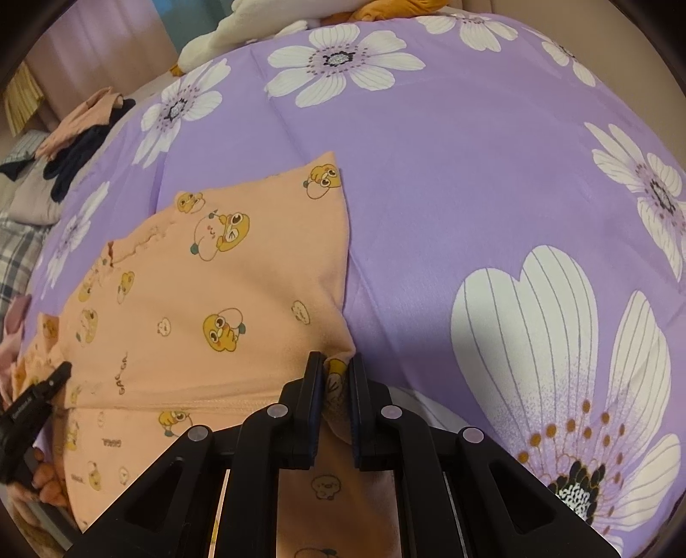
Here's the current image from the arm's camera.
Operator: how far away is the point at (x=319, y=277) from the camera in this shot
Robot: 4.9 inches or so.
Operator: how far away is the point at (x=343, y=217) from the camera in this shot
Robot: 5.5 inches or so.
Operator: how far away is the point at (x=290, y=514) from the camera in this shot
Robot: 3.2 inches or so.
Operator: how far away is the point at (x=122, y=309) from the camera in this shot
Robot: 6.0 inches or so.
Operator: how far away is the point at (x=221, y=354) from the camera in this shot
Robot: 4.7 inches or so.
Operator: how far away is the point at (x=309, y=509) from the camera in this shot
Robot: 3.3 inches or so.
